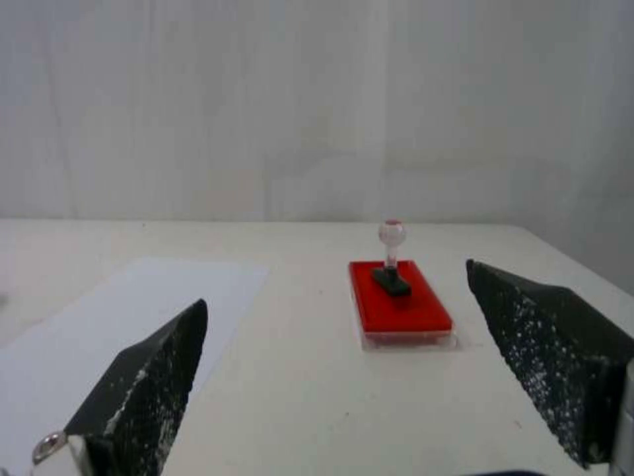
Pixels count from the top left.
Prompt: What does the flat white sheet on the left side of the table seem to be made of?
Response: Probably paper

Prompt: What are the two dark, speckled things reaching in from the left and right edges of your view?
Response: Your gripper's fingers

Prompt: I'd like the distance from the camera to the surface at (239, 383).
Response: 28.4 cm

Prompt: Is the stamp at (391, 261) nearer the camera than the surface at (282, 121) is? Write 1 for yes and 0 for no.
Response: 1

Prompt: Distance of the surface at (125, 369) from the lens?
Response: 8.1 cm

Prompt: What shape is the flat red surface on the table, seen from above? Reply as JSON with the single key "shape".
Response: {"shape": "rectangle"}

